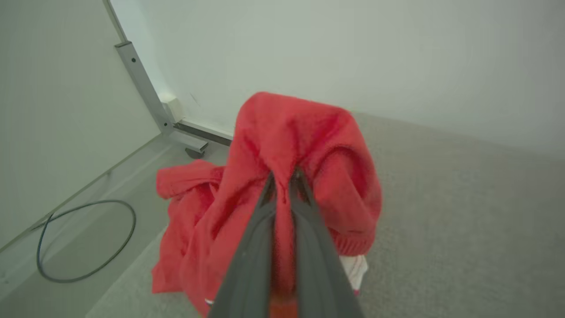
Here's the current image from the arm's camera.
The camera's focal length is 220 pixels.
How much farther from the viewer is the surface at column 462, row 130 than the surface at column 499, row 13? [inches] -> approximately 4.7 inches
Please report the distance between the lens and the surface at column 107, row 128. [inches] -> approximately 23.9 inches
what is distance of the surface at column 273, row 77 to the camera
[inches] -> approximately 21.4 inches
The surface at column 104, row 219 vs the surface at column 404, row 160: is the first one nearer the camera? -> no
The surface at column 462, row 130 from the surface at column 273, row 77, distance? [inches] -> approximately 16.9 inches
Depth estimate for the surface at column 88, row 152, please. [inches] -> approximately 23.1 inches
